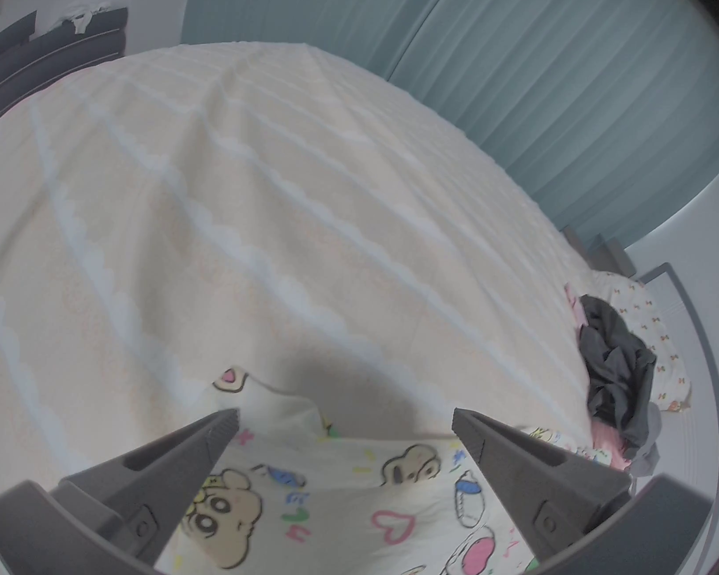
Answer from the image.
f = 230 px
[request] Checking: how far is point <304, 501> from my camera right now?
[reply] about 0.072 meters
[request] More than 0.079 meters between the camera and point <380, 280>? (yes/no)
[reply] yes
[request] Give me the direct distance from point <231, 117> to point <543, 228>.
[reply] about 0.866 meters
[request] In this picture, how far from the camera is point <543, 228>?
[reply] about 0.634 meters
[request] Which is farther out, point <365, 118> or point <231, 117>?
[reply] point <365, 118>
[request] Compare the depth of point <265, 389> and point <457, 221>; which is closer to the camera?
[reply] point <265, 389>
